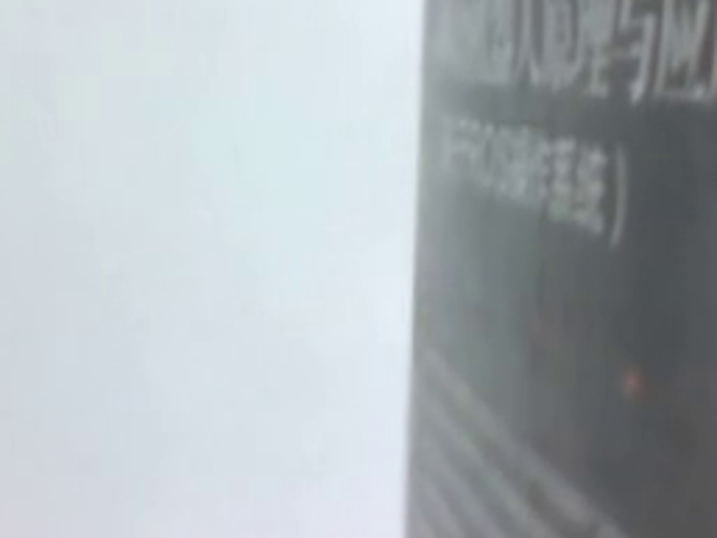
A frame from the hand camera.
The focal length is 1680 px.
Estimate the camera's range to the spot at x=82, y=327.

Around 39.5 centimeters.

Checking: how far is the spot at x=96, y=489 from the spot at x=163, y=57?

Around 10.6 centimeters.

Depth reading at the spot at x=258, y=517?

Around 40.5 centimeters.

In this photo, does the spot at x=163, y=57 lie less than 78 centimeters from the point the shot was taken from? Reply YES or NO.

YES.

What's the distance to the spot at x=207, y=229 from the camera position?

Around 39.0 centimeters.

